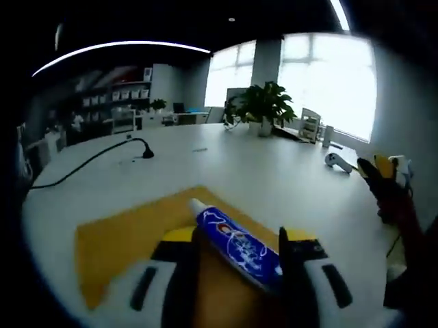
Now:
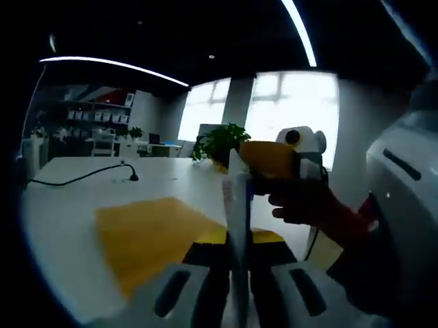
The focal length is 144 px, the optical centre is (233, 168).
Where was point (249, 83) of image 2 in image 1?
[277, 44]
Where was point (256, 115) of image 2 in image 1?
[288, 77]
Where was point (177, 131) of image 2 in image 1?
[203, 98]
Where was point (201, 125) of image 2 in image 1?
[228, 89]
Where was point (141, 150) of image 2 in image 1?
[166, 121]
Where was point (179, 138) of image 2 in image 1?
[206, 104]
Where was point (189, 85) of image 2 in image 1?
[211, 51]
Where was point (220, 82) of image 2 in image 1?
[245, 45]
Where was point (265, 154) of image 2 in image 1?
moved
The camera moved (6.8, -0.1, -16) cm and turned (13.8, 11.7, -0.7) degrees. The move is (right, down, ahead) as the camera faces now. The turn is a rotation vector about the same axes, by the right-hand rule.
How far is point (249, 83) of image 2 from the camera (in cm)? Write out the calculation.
Same point in image 1: (277, 44)
Lens distortion: too large to triangulate
Estimated depth ≈ 288.0 cm
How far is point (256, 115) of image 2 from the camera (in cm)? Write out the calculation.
Same point in image 1: (288, 77)
Lens distortion: too large to triangulate
Estimated depth ≈ 283.7 cm
